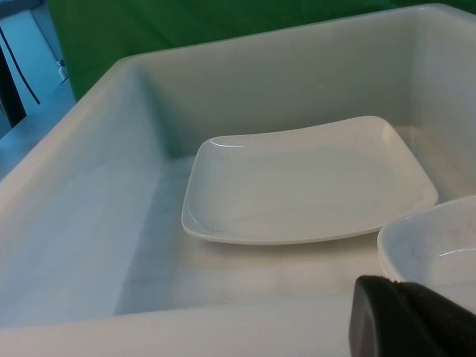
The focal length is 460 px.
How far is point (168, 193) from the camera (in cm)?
51.8
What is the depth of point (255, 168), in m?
0.52
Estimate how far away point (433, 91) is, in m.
0.50
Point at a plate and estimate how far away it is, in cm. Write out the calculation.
Position in the image: (312, 184)
Opposite edges: (184, 201), (421, 167)
Apparent span = √((421 - 184)² + (201 - 167)²) = 239 px
Actual span ≈ 22.9 cm
Depth = focal length · actual span / apparent span = 460 · 22.9 / 239 = 44.1 cm
